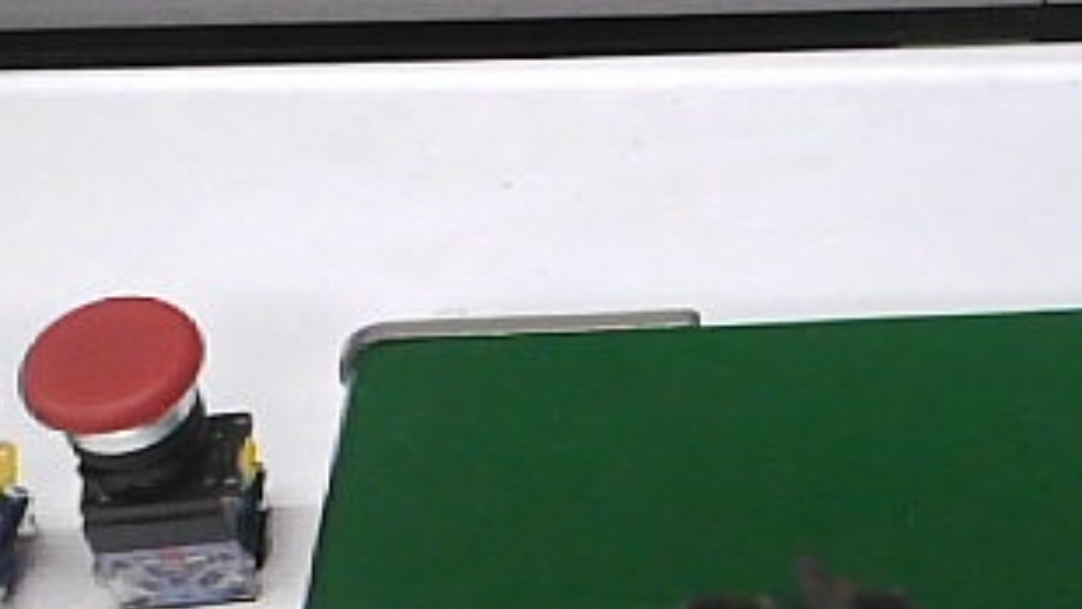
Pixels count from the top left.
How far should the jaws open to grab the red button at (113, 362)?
3.8 cm
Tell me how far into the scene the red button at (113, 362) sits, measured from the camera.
37.4 cm
